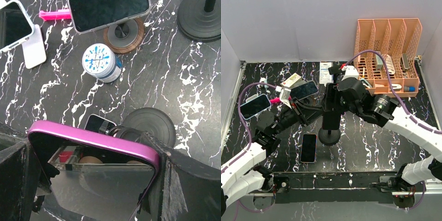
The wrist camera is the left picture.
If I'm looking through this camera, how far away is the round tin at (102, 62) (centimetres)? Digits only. 38.5
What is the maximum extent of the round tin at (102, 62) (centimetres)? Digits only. 8.6
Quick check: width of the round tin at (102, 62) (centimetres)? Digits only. 6.1
